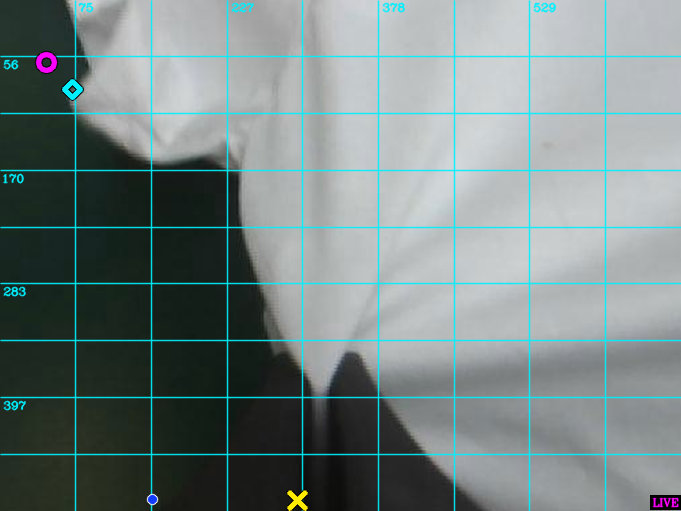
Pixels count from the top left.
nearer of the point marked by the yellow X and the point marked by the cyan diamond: the point marked by the yellow X
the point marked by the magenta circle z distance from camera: 0.239 m
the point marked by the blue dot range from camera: 0.235 m
